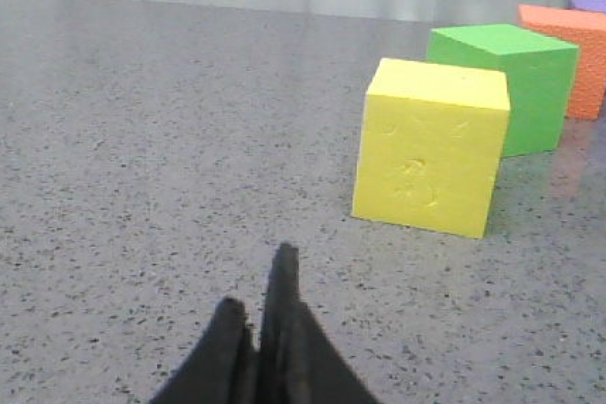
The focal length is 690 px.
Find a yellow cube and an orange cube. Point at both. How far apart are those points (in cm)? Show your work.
Yellow cube: pixel (433, 118), depth: about 29.4 cm
Orange cube: pixel (591, 31), depth: about 44.1 cm
Offset across the image: about 15.0 cm
Depth offset = 44.1 - 29.4 = 14.7 cm
Distance = sqrt(offset across the image^2 + depth offset^2) = sqrt(15.0^2 + 14.7^2) = 21.0 cm
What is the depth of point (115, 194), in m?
0.33
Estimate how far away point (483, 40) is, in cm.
39.4
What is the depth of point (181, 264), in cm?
28.1
